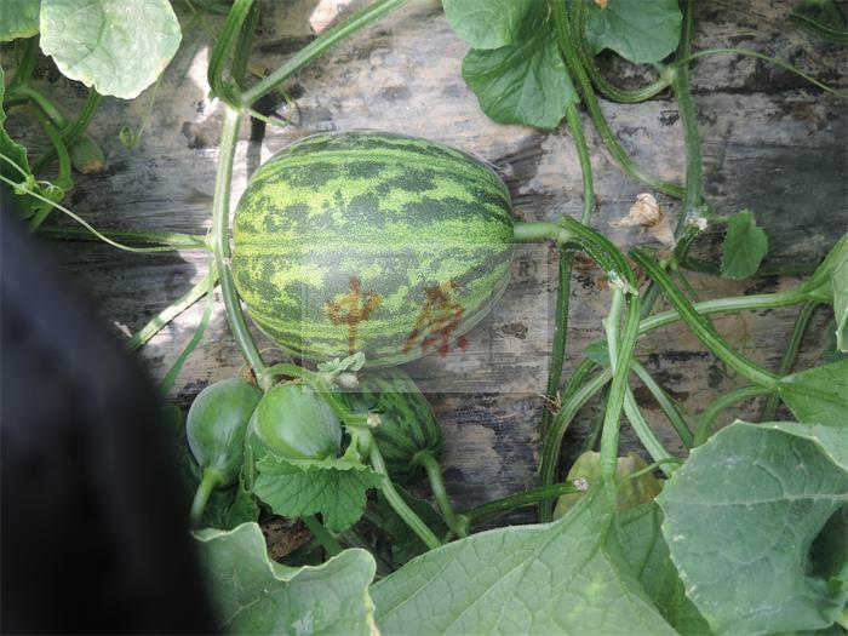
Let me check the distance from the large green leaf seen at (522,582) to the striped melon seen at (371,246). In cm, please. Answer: 17.8cm
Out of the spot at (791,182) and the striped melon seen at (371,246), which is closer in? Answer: the striped melon seen at (371,246)
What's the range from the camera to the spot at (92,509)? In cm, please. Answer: 32.1cm
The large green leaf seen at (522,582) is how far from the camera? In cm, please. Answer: 62.7cm
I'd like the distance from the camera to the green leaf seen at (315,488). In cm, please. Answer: 63.9cm
